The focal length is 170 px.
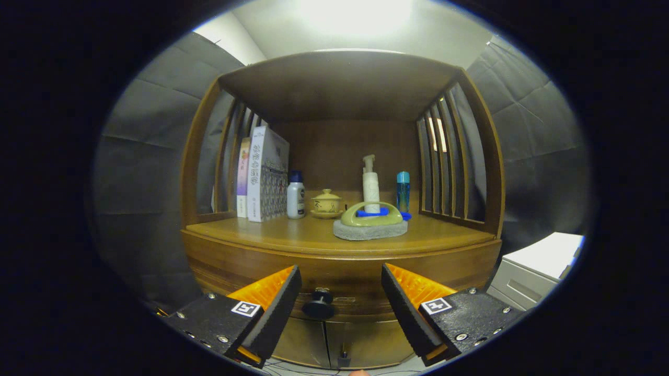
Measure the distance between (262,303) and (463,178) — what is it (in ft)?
1.254

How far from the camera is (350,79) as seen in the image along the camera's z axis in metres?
0.310

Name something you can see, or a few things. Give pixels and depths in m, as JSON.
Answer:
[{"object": "lidded cup", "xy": [326, 203], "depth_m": 0.427}, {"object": "blue bottle", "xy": [402, 191], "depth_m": 0.443}, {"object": "countertop", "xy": [261, 232], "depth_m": 0.266}, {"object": "pump bottle", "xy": [371, 186], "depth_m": 0.460}, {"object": "white bottle", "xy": [296, 195], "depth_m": 0.419}, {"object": "drawer", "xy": [345, 292], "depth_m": 0.185}]

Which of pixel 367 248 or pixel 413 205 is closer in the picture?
pixel 367 248

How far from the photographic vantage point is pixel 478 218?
0.245m

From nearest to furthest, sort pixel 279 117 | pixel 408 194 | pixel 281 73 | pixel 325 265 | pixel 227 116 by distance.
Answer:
pixel 325 265
pixel 281 73
pixel 227 116
pixel 408 194
pixel 279 117

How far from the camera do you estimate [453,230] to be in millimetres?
258

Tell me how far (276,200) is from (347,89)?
382 millimetres

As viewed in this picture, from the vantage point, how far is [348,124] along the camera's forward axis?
551 mm

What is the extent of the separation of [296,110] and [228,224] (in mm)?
421

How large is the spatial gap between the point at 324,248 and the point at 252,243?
0.101 meters

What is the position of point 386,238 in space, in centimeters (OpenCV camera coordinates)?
(7.0, 7.5, 24.2)

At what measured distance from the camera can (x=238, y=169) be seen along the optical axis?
0.390 m

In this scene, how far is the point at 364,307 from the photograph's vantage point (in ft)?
0.597

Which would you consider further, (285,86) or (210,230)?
(285,86)

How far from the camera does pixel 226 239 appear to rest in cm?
20.6

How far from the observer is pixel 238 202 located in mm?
390

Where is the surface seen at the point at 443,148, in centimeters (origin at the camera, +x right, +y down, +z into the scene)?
(26.5, -13.7, 36.3)
